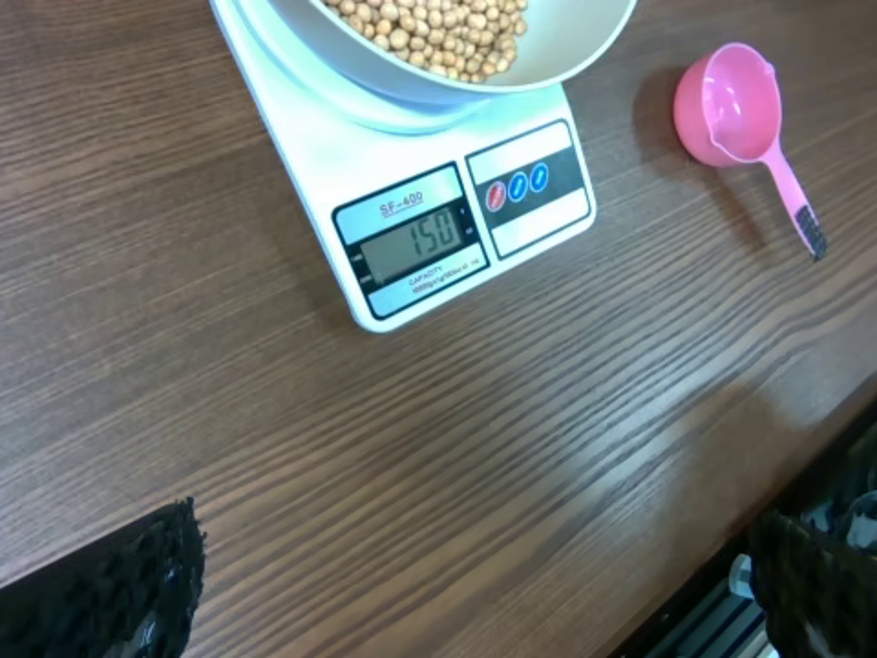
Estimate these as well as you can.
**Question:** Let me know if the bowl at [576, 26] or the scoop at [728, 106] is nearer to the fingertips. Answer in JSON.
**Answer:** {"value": "bowl"}

